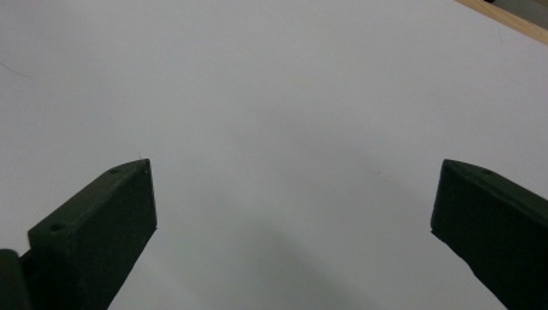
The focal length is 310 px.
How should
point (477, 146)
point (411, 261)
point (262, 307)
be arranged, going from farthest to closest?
point (477, 146)
point (411, 261)
point (262, 307)

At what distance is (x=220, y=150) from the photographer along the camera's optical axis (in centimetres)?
17.0

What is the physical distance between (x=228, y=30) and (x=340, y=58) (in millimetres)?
87

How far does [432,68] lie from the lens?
0.812ft

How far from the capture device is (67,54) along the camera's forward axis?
0.190 m

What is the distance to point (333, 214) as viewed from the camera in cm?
16.1

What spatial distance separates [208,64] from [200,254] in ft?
0.414

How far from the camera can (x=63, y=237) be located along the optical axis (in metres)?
0.058

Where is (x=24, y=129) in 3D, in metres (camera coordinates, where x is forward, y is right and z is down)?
(0.156, -0.130, -0.013)

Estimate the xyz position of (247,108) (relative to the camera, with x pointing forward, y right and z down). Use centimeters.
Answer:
(19.0, -1.7, -2.9)

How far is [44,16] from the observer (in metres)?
0.205

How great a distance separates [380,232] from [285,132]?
0.250 ft

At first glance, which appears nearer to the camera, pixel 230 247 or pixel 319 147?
pixel 230 247

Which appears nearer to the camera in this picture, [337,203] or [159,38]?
[337,203]

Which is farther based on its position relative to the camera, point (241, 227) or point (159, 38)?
point (159, 38)

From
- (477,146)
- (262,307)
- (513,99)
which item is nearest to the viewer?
(262,307)

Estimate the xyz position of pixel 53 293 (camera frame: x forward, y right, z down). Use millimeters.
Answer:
(60, -44, 28)

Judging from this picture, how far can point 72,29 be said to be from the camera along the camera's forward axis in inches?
8.00

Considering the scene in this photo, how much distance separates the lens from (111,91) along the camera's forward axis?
0.179 meters

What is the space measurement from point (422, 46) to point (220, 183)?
0.215 m

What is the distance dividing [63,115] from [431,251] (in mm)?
209

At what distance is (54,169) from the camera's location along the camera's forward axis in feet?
0.484

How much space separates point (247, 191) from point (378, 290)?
78 millimetres
